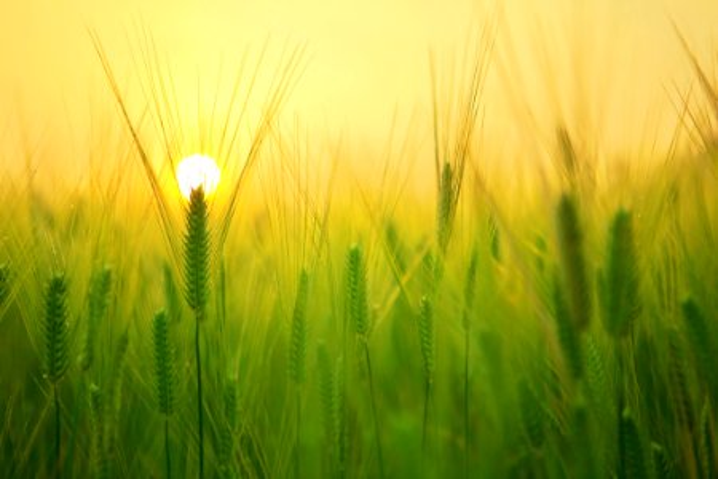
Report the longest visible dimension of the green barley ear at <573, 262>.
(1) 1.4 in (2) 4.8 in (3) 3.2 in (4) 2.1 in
(3)
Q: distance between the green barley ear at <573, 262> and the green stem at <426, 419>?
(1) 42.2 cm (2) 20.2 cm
(2)
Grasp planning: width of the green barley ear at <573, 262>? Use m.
0.015 m
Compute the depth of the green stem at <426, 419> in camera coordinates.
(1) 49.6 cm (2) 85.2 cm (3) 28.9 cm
(2)
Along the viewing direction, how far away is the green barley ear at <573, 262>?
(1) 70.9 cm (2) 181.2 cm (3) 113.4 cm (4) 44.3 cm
(1)
